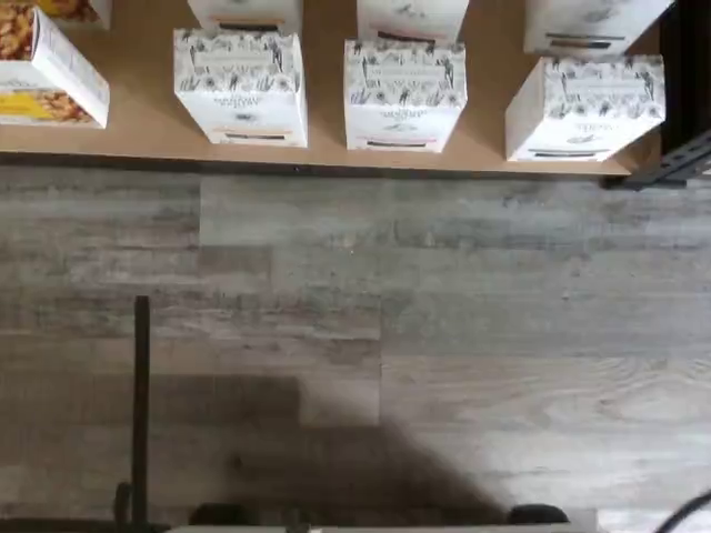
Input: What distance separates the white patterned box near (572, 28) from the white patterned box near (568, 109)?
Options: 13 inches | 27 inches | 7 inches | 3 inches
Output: 7 inches
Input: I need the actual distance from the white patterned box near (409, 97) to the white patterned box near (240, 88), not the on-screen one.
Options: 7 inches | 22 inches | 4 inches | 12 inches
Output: 7 inches
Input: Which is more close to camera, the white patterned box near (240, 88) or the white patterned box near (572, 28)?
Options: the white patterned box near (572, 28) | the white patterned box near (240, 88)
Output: the white patterned box near (240, 88)
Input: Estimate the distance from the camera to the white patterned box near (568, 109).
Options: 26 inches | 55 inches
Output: 26 inches
